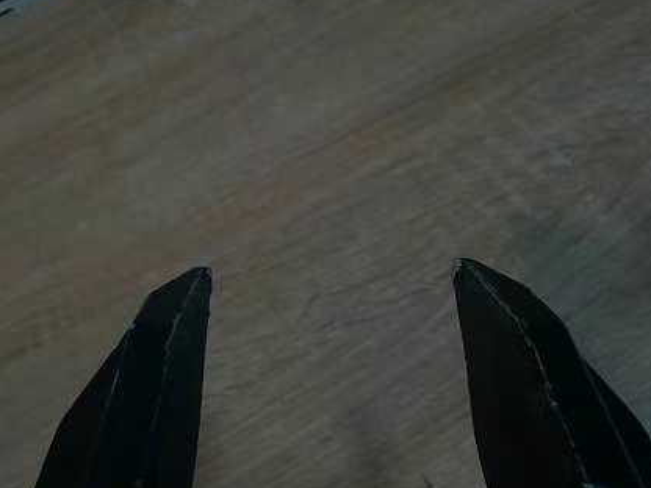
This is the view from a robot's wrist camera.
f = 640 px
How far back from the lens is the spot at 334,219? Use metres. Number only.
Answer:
0.256
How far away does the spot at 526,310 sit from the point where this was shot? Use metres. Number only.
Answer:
0.087
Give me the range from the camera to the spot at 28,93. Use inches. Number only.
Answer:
13.0
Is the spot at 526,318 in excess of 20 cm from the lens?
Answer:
No
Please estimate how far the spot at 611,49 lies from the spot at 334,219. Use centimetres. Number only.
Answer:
14.4
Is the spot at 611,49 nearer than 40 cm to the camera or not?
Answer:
Yes
